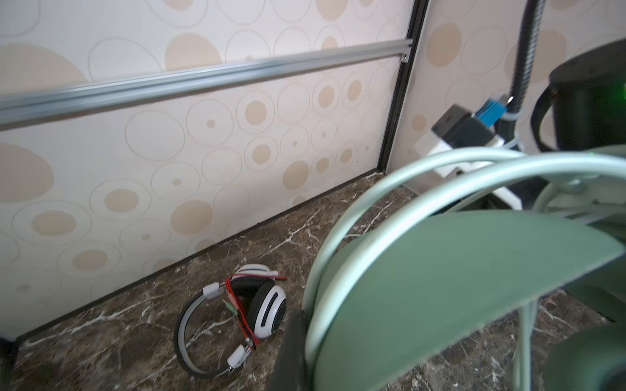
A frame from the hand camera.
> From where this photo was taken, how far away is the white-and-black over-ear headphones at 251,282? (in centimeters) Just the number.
46.7
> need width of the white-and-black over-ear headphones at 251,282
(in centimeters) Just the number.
15.9
